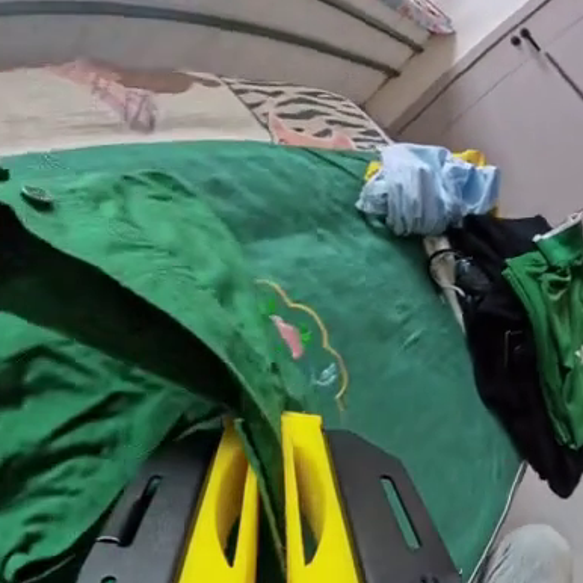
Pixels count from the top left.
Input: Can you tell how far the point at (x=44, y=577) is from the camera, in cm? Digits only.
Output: 26.3
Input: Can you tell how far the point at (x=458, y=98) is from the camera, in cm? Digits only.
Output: 287.6
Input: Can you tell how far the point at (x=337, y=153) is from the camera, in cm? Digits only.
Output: 114.8
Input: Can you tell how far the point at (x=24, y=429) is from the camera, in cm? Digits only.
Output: 34.4
